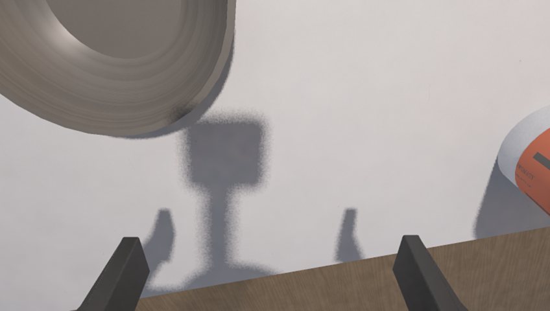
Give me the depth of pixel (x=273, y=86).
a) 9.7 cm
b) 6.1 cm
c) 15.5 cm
c)

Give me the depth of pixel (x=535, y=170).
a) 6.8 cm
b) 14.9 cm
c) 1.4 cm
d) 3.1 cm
b)

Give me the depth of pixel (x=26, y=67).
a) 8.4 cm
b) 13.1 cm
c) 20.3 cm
b)

